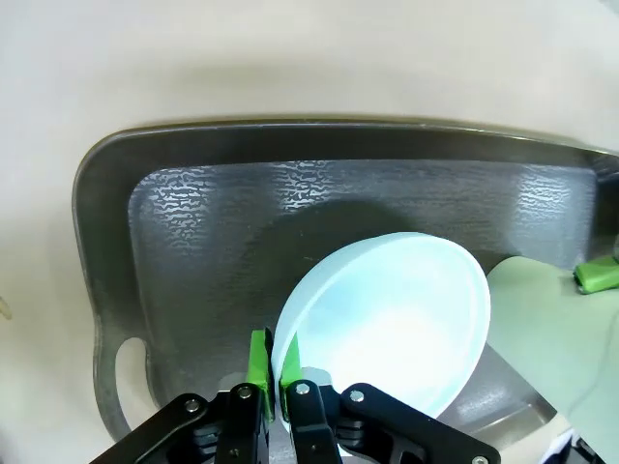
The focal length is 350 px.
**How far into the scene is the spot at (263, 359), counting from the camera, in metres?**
around 0.122 metres

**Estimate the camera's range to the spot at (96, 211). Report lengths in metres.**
around 0.136 metres

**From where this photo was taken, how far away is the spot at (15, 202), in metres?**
around 0.141 metres

